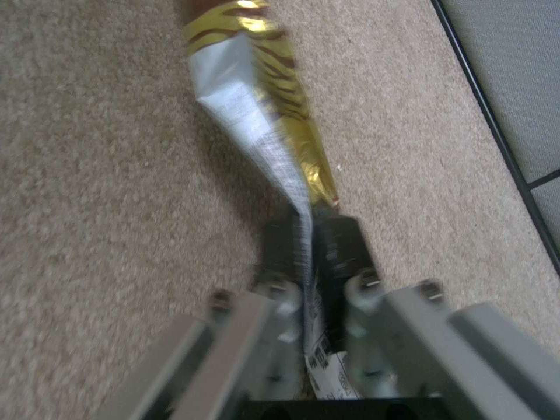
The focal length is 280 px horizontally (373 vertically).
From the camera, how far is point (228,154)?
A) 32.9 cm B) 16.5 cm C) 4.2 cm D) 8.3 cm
B) 16.5 cm
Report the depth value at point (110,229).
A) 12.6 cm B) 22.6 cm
A) 12.6 cm
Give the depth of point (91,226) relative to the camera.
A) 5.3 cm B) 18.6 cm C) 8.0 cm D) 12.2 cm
D) 12.2 cm
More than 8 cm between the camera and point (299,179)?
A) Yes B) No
A) Yes
